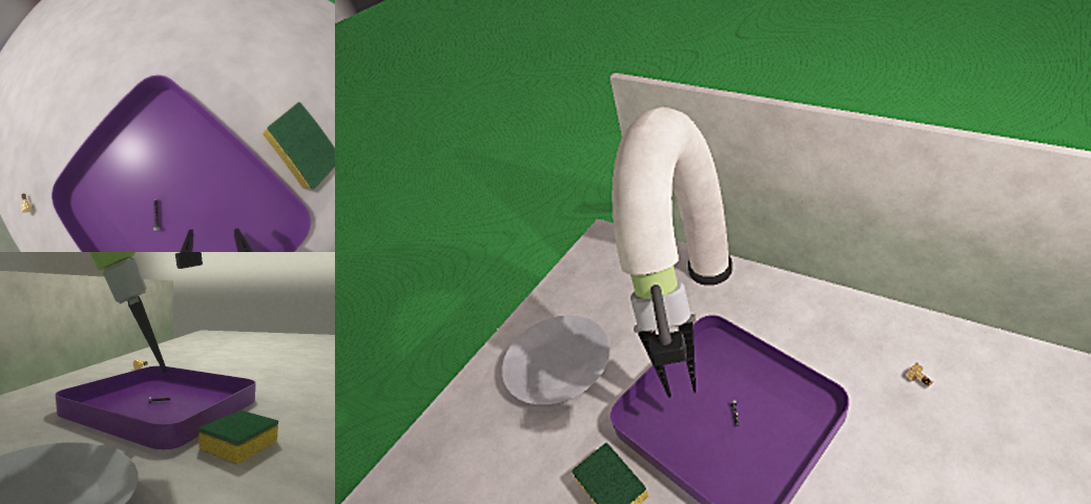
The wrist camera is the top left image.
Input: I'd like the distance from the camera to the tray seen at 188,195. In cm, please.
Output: Roughly 22 centimeters.
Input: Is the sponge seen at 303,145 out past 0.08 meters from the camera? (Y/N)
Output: Y.
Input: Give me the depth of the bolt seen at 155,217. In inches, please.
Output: It's about 9 inches away.
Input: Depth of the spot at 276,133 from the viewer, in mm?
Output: The camera is 190 millimeters from the spot at 276,133.
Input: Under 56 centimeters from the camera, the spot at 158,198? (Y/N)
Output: Y.
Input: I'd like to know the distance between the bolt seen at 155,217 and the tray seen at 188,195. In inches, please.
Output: Approximately 2 inches.
